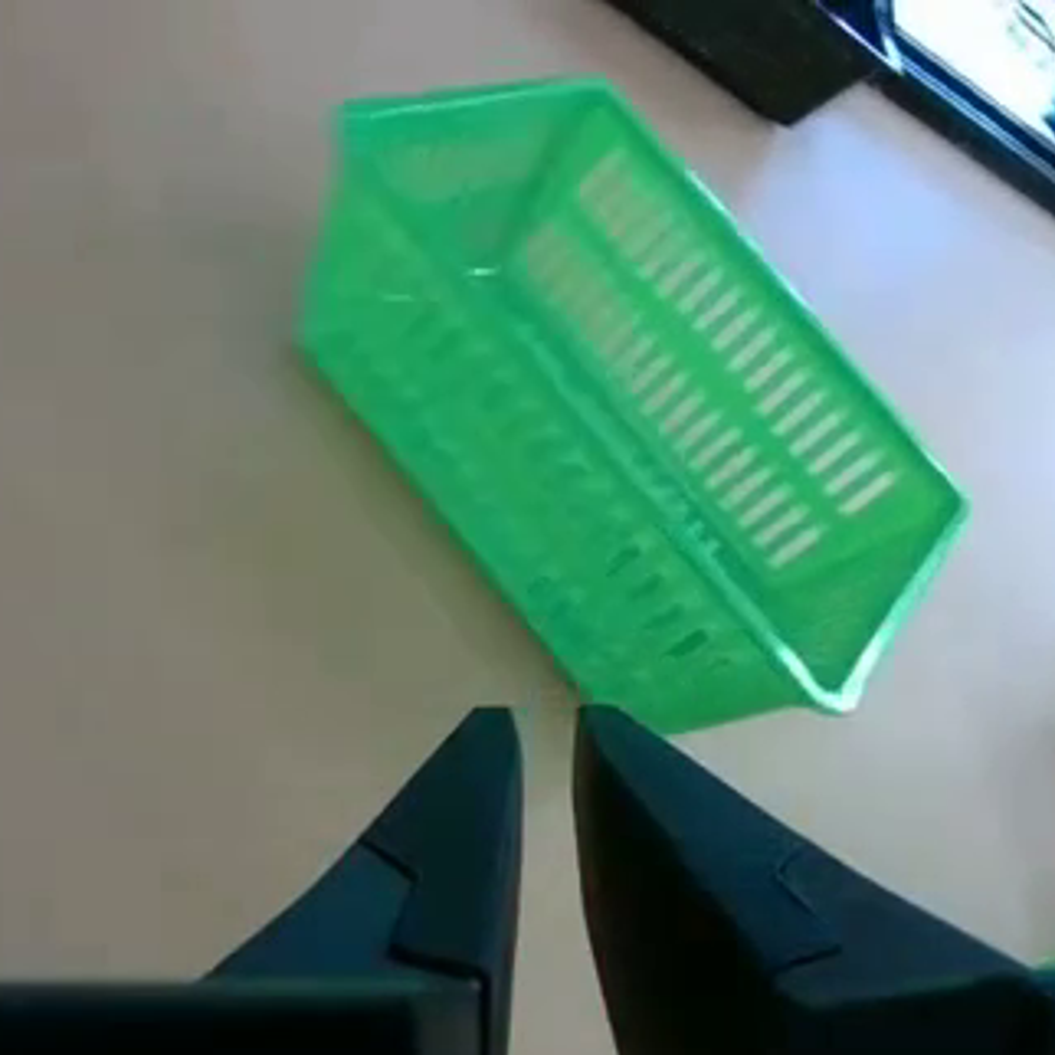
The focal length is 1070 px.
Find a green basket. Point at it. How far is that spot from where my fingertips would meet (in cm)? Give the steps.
Where the fingertips would meet: pixel (575, 774), depth ~ 10.9 cm
Green basket: pixel (552, 230), depth ~ 29.4 cm
Forward = object depth - fingertip depth = 29.4 - 10.9 = 18.5 cm
Right of the fingertips ~ 1.2 cm
Down from the fingertips ~ -11.8 cm
Straight-line distance = sqrt(forward**2 + right**2 + down**2) = sqrt(18.5**2 + 1.2**2 + (-11.8)**2) = 22.0 cm
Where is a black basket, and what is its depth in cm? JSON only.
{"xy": [784, 50], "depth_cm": 47.1}
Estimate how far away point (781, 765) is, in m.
0.27
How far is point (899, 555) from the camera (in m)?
0.25
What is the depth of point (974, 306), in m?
0.51
